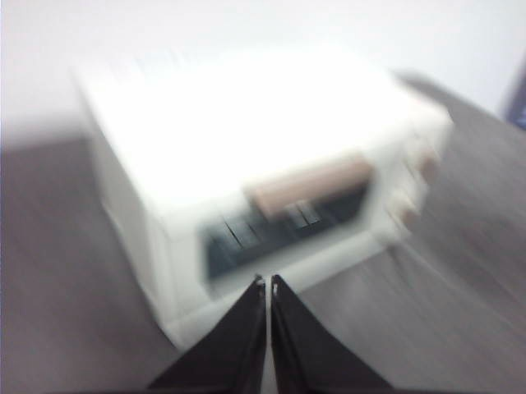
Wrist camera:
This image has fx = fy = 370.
The sideways correction needed to align the end effector with the oven at x=263, y=180 is 0.2 inches to the left.
The along-axis distance from the fingertips to the oven at x=263, y=180 works out to 7.5 inches.
